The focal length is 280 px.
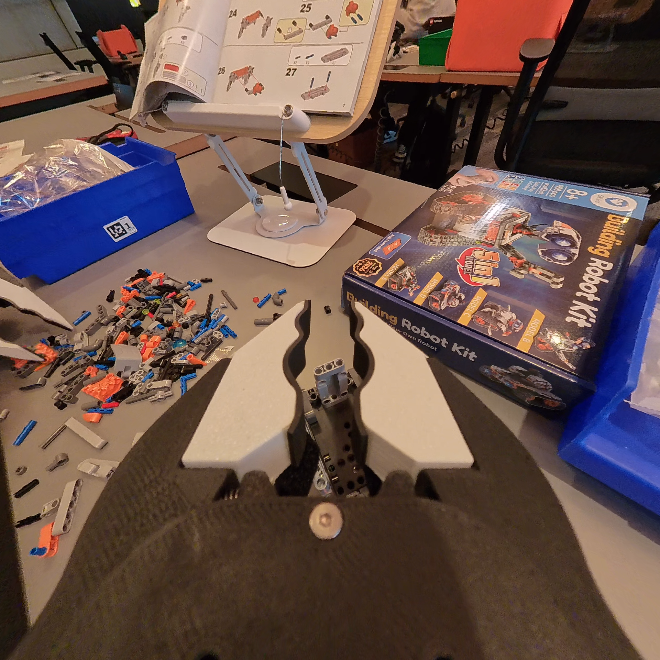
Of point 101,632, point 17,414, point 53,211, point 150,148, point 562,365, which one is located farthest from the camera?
point 150,148

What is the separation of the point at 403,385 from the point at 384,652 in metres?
0.055

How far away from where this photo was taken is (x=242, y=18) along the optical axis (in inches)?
12.11

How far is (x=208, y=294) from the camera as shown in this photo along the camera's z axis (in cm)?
38.5

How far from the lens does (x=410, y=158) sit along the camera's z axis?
2014 mm

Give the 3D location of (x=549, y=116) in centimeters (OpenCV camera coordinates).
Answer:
(70.1, -68.0, 88.3)

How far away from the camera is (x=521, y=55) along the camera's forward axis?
2.886 feet

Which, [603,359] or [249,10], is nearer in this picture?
[603,359]

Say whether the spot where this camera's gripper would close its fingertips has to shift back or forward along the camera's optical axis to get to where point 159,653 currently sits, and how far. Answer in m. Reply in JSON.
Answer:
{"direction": "back", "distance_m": 0.116}

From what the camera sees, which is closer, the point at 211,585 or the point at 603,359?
the point at 211,585

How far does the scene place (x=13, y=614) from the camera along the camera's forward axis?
18.4cm

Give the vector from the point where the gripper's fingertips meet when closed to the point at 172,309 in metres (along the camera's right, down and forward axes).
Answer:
(-0.208, -0.012, 0.214)

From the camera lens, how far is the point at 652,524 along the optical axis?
187 mm

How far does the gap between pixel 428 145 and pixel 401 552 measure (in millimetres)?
2354

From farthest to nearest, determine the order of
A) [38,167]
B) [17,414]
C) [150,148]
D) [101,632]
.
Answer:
[150,148]
[38,167]
[17,414]
[101,632]

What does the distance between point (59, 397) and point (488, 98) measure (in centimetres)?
211.4

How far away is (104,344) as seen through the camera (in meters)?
0.339

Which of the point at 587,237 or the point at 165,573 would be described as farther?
the point at 587,237

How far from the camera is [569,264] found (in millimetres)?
268

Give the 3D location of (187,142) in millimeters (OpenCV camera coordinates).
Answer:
(-389, -511, 756)

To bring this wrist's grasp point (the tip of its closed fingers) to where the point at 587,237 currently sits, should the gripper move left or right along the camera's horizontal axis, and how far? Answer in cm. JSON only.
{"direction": "right", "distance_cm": 27.1}

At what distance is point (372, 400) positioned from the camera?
0.257 feet

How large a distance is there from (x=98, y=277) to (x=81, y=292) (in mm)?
35

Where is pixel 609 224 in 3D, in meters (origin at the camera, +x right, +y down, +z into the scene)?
(0.306, -0.116, 0.303)

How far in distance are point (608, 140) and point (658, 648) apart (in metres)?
1.259

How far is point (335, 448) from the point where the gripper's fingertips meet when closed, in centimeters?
12.5

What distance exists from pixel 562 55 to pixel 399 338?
1.181m
